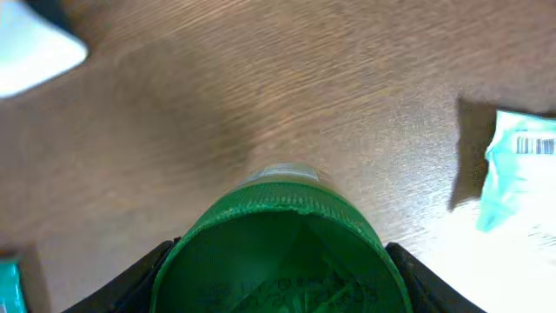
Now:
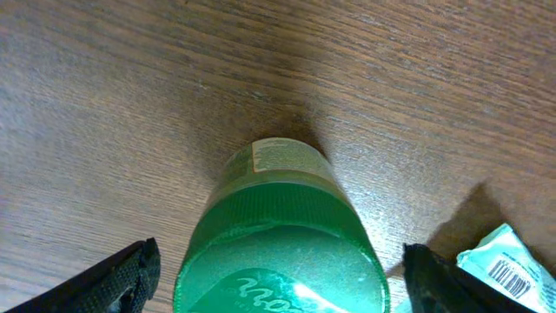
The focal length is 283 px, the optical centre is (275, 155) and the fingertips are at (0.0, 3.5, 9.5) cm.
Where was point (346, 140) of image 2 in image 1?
[343, 136]
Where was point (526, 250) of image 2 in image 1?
[533, 117]
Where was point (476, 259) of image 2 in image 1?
[500, 149]
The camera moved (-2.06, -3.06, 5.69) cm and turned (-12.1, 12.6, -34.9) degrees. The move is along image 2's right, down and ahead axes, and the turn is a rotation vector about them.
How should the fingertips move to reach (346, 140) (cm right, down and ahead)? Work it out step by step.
In image 1: (343, 136)
Lens distortion: small
Without the rotation = (343, 136) rotated by (12.1, -12.6, 34.9) degrees = (300, 104)
Parallax in x = 300 - 346 = -46 px
Pixels from centre = 300 - 275 = 25 px
Depth = (focal length · move right - pixels from centre · move ahead) / parallax = (283 · (-2.06) - 25 · 5.69) / (-46) = (-582.98 - 142.25) / (-46) = -725.23 / (-46) = 15.8 cm
Right of the camera = (x - centre x) · depth / focal length = (346 - 275) · 15.8 / 283 = 4.0 cm
Down from the camera = (y - centre y) · depth / focal length = (140 - 155) · 15.8 / 283 = -0.8 cm
Offset = (right, down, depth) - fingertips = (4.0, -0.8, 15.8) - (0.0, 3.5, 9.5) = (4.0, -4.3, 6.3) cm
Between the fingers? no
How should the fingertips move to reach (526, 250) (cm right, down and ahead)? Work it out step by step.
In image 1: (533, 117)
Lens distortion: small
Without the rotation = (533, 117) rotated by (12.1, -12.6, 34.9) degrees = (435, 185)
Parallax in x = 435 - 526 = -91 px
Pixels from centre = 435 - 275 = 160 px
Depth = (focal length · move right - pixels from centre · move ahead) / parallax = (283 · (-2.06) - 160 · 5.69) / (-91) = (-582.98 - 910.4) / (-91) = -1493.38 / (-91) = 16.4 cm
Right of the camera ≈ 14.7 cm
Down from the camera ≈ 5.6 cm
Offset = (right, down, depth) - fingertips = (14.7, 5.6, 16.4) - (0.0, 3.5, 9.5) = (14.7, 2.1, 6.9) cm
Between the fingers? no
